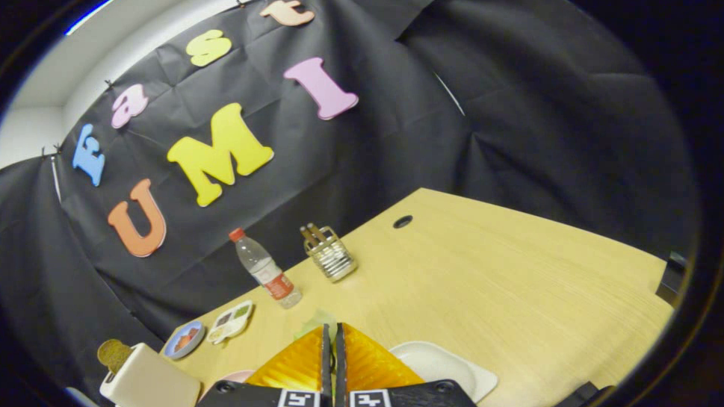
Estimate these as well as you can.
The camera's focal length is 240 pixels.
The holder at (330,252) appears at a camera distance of 490mm.
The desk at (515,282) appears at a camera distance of 244mm.
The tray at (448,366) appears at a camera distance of 176mm.
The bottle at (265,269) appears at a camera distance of 455mm.
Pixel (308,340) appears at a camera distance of 109mm.
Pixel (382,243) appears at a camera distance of 560mm.
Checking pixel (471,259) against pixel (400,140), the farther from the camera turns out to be pixel (400,140).
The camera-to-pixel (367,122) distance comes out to 845mm.
